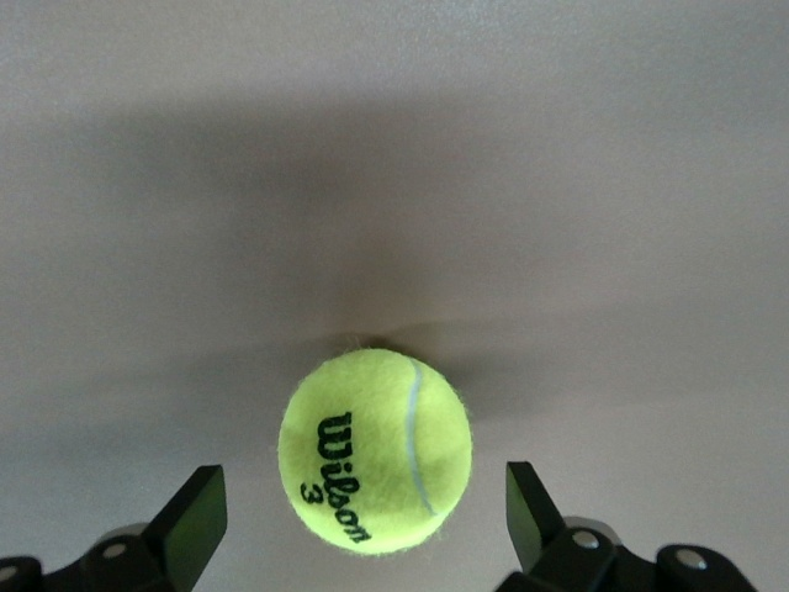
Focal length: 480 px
[request] Does the photo show a ball? Answer yes or no.
[reply] Yes
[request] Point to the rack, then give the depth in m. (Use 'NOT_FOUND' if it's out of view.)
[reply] NOT_FOUND
